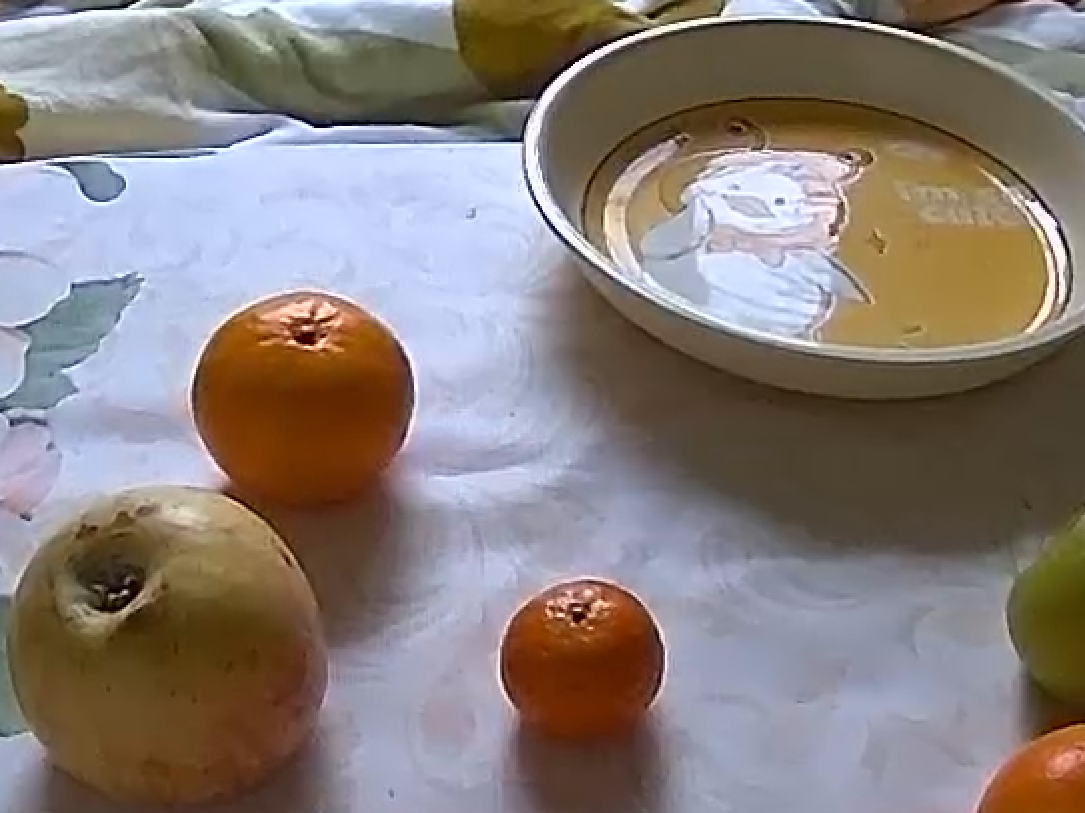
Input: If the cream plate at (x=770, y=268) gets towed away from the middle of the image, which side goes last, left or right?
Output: left
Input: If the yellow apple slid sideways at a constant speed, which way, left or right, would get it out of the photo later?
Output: right
